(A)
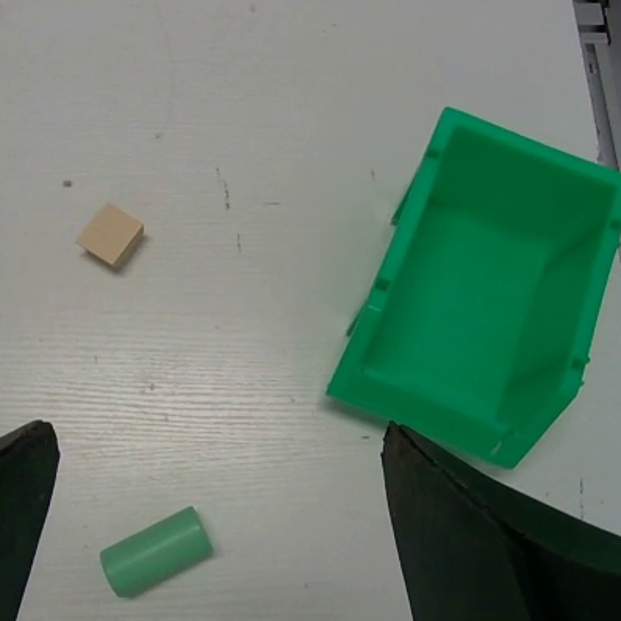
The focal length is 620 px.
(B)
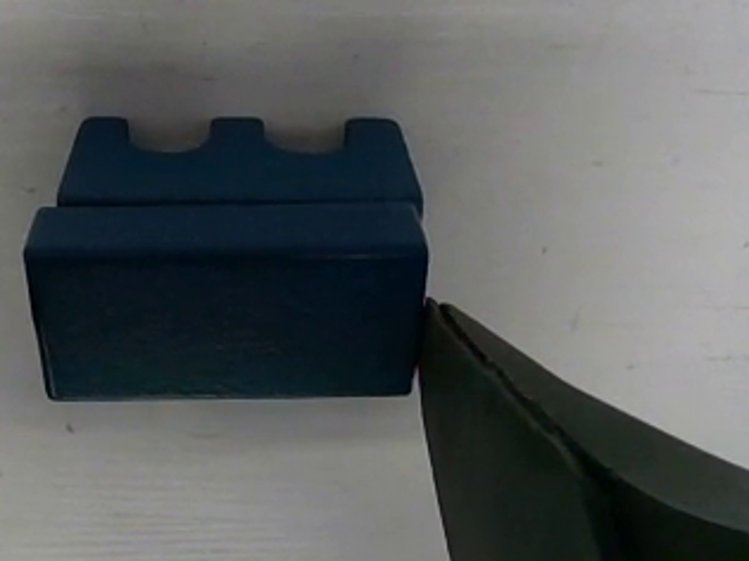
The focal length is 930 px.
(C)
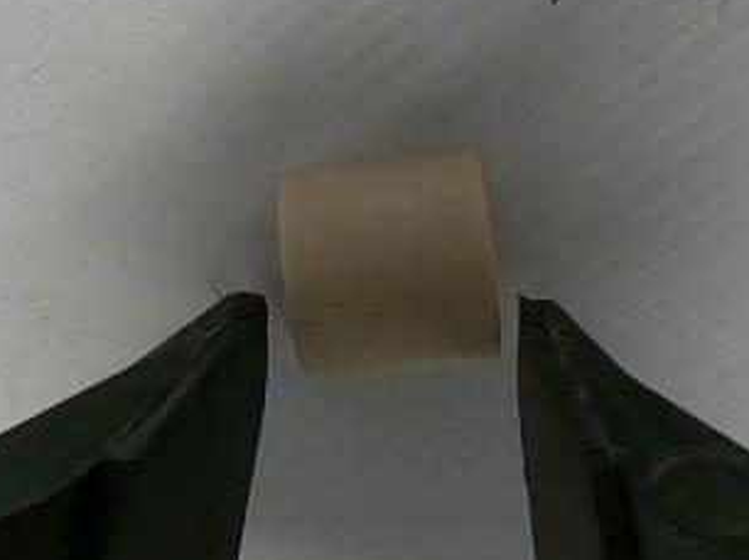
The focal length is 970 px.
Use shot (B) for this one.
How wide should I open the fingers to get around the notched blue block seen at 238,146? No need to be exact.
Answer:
2 in
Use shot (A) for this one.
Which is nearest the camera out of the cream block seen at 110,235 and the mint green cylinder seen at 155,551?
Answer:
the mint green cylinder
